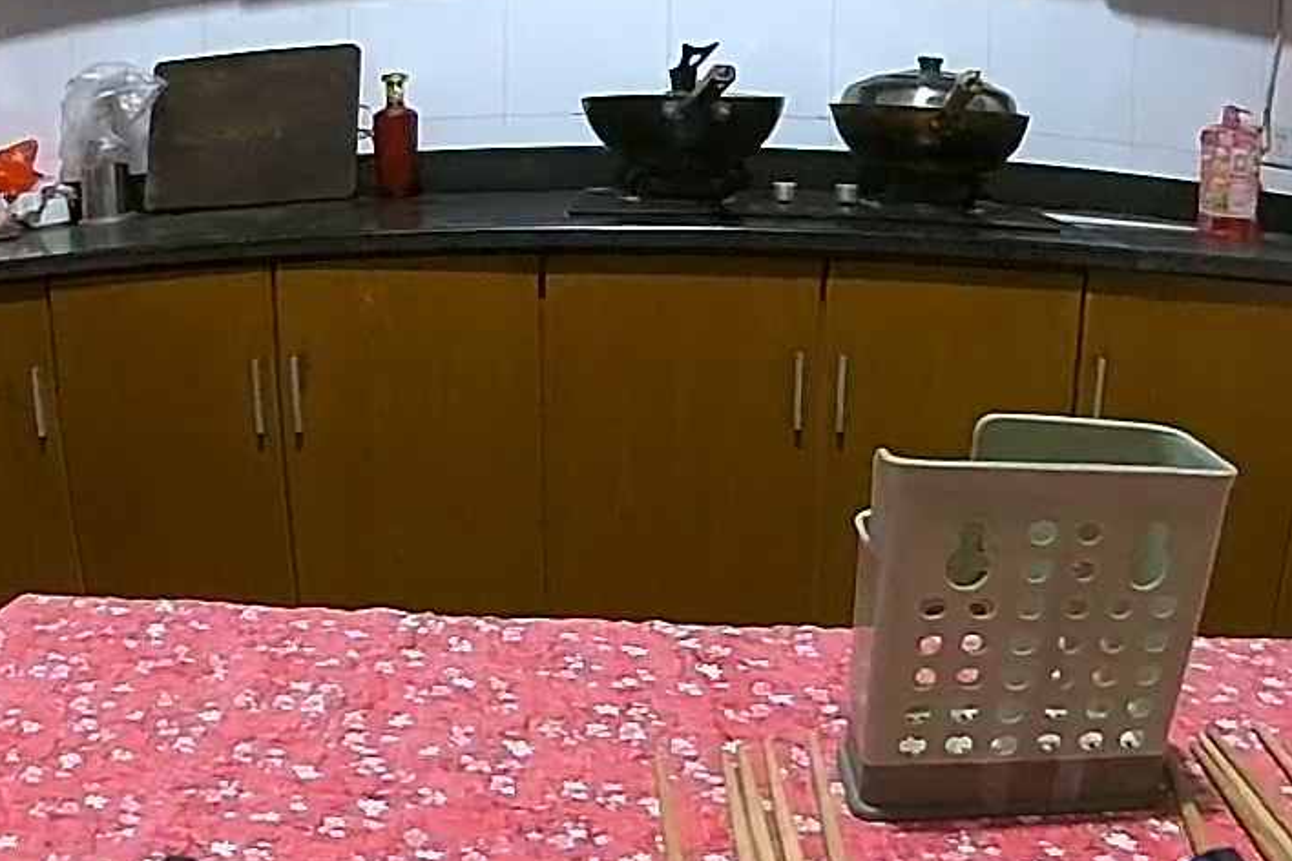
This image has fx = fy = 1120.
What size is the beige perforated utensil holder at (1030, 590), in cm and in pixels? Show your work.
Real size ≈ 15.6 cm
Edges: (1027, 814), (1051, 417)
Size in pixels = √((1051 - 1027)² + (814 - 417)²) = 398 px
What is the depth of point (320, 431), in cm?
151.0
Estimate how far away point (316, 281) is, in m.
1.438
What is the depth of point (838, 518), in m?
1.593
